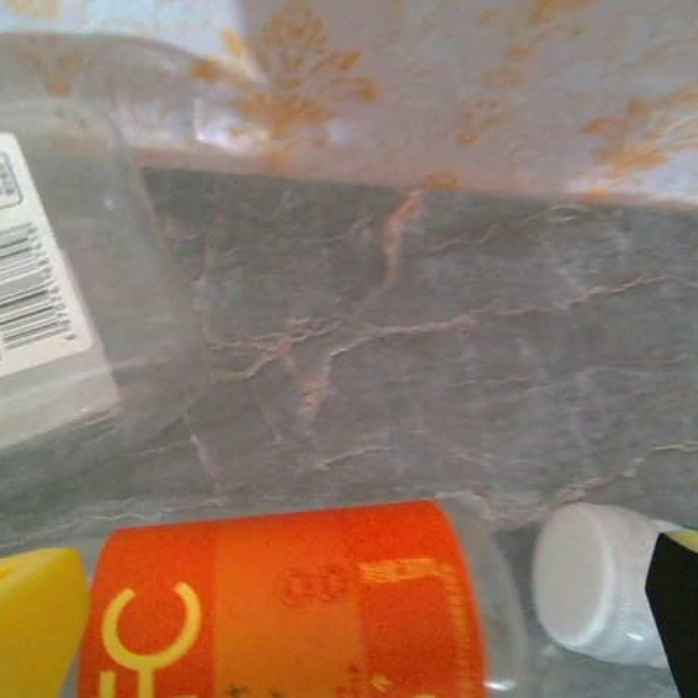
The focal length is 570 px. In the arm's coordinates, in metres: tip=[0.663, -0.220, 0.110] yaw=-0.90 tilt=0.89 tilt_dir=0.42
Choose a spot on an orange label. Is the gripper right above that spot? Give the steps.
Orange label: pixel (293, 604)
Going straight down, the gripper lands at: (331, 567)
Offset right in the picture ~ -0.008 m
Offset up in the picture ~ -0.007 m
Picture right, in the arm's axes = (cos(yaw), sin(yaw)) = (cos(-0.90), sin(-0.90)) = (0.622, -0.783)
Picture up, in the arm's axes = (-sin(yaw), cos(yaw)) = (0.783, 0.622)
Move = offset right * picture right + offset up * picture up = -0.008 * (0.622, -0.783) + (-0.007) * (0.783, 0.622) = (-0.010, 0.002) m
New position = tip + move = (0.663, -0.220) + (-0.010, 0.002) = (0.653, -0.218) m
Distance to move = sqrt((-0.010)**2 + 0.002**2) = 0.010 m
Lined up (within 0.02 m)? 0.010 < 0.02, so yes
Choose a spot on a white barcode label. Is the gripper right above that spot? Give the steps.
White barcode label: pixel (2, 277)
Going straight down, the gripper lands at: (331, 567)
Offset right in the picture ~ -0.075 m
Offset up in the picture ~ 0.061 m
Picture right, in the arm's axes = (cos(yaw), sin(yaw)) = (cos(-0.90), sin(-0.90)) = (0.622, -0.783)
Picture up, in the arm's axes = (-sin(yaw), cos(yaw)) = (0.783, 0.622)
Move = offset right * picture right + offset up * picture up = -0.075 * (0.622, -0.783) + 0.061 * (0.783, 0.622) = (0.001, 0.097) m
New position = tip + move = (0.663, -0.220) + (0.001, 0.097) = (0.664, -0.123) m
Distance to move = sqrt(0.001**2 + 0.097**2) = 0.097 m
Lined up (within 0.02 m)? 0.097 >= 0.02, so no
